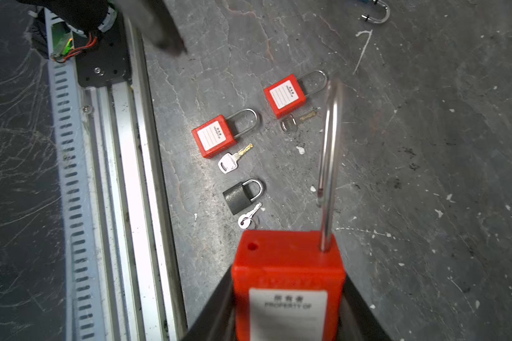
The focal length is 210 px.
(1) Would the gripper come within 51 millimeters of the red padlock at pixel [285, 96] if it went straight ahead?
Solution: yes
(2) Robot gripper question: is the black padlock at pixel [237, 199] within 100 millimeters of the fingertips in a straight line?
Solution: no
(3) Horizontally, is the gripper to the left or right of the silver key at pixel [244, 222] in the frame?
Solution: right
